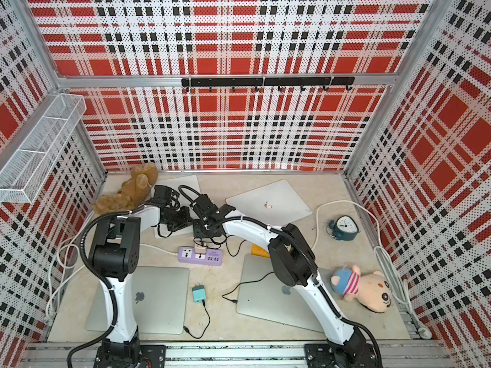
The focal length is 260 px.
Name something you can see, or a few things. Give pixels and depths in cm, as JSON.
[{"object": "teal charger adapter", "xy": [199, 294], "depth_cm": 85.3}, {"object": "teal alarm clock", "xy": [344, 227], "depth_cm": 98.6}, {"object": "black hook rail", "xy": [247, 81], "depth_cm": 89.7}, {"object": "white cable of orange strip", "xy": [340, 200], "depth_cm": 112.1}, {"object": "white wire basket shelf", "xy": [23, 176], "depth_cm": 70.4}, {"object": "purple power strip", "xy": [186, 254], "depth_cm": 93.6}]
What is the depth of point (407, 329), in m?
0.81
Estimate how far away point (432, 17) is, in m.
0.76
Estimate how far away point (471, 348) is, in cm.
69.2
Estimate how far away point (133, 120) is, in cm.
106.0
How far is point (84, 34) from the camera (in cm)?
80.9
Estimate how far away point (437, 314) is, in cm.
79.3
